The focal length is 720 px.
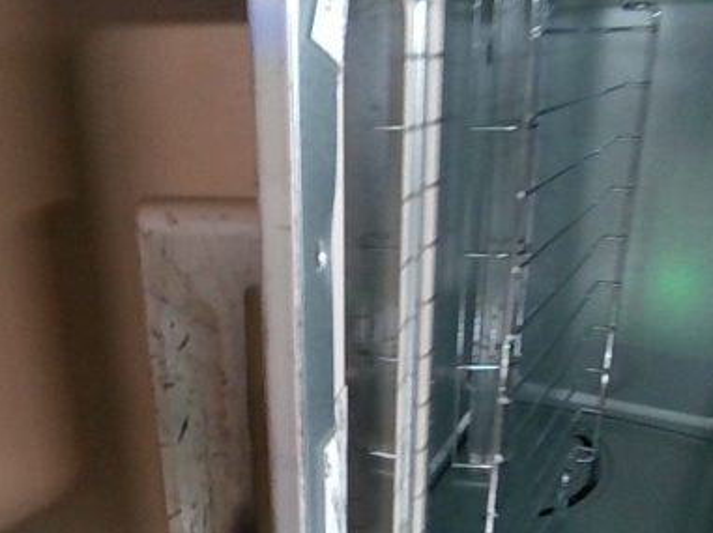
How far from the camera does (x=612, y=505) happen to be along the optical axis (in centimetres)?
39.3

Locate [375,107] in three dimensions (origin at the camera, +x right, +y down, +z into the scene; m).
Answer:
(0.006, -0.053, 0.251)

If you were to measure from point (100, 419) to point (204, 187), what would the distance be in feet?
0.253

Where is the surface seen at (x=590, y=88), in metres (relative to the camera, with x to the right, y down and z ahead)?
(0.136, -0.103, 0.444)

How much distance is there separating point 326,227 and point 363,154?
0.128 meters

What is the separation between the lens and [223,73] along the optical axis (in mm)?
226

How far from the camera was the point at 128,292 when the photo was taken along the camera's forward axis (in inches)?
7.63

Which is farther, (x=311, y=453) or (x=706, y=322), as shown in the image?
(x=706, y=322)

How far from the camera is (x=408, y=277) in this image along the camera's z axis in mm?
277

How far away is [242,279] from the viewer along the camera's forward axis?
141mm

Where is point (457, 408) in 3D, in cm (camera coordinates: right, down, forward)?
(5.7, 8.1, 41.1)

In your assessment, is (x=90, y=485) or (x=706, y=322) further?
(x=706, y=322)

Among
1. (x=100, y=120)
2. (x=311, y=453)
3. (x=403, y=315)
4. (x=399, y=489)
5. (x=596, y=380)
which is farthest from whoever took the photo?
(x=596, y=380)

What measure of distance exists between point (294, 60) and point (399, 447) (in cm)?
21.3

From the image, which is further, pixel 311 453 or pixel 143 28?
pixel 143 28

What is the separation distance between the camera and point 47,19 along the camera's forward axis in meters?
0.162

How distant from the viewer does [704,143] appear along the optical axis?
0.438 meters

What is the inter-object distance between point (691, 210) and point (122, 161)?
367mm

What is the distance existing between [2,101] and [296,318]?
0.279ft

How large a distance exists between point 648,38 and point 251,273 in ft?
1.215

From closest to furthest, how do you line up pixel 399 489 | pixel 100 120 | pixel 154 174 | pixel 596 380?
1. pixel 100 120
2. pixel 154 174
3. pixel 399 489
4. pixel 596 380

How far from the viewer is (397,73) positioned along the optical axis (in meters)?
0.250

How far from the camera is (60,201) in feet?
0.556
